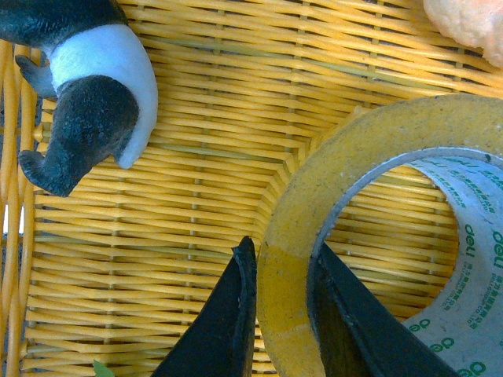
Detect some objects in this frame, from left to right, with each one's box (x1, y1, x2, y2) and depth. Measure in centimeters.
- yellow wicker basket: [0, 0, 503, 377], 13.2 cm
- black and white figurine: [0, 0, 158, 196], 9.4 cm

